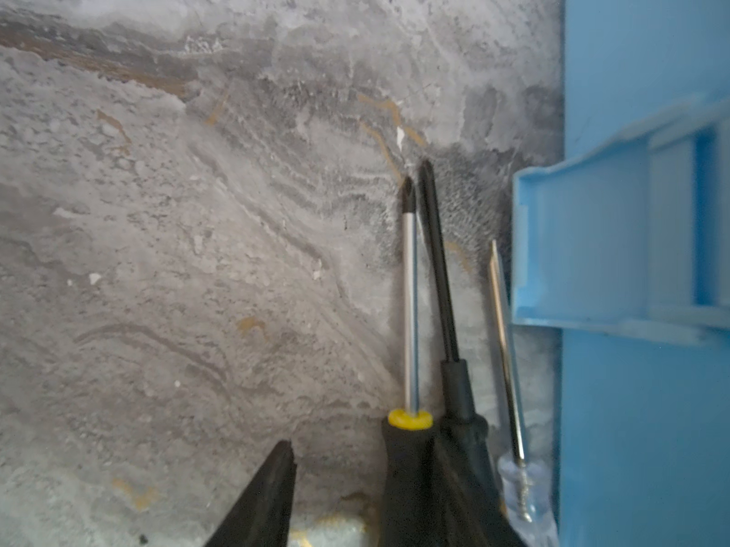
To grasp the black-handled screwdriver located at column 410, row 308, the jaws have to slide right.
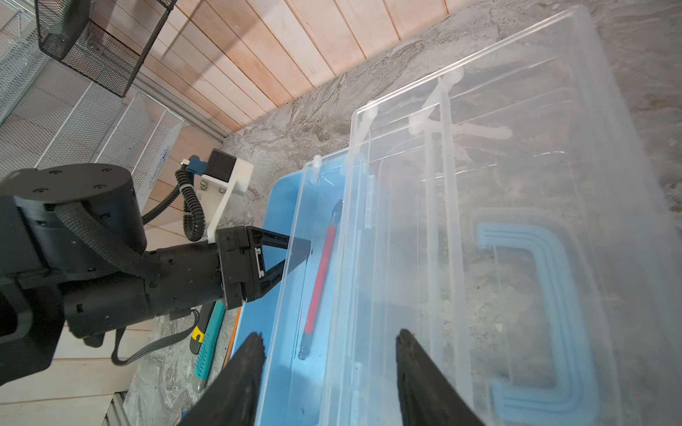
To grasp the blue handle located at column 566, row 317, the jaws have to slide right.
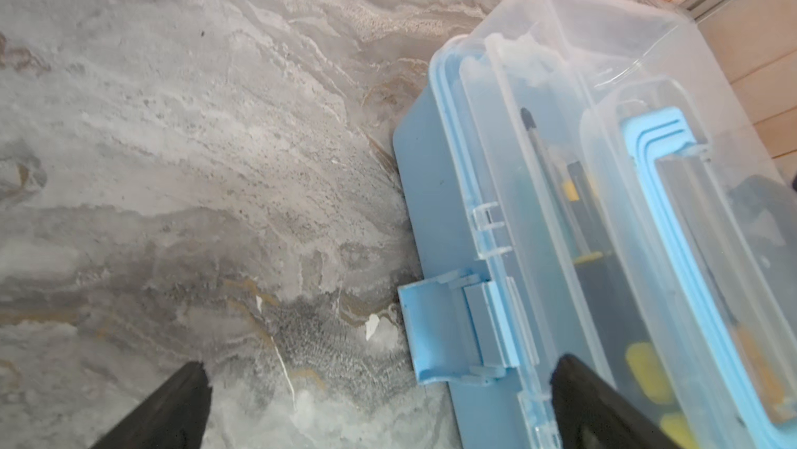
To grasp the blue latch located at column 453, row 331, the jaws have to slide right.
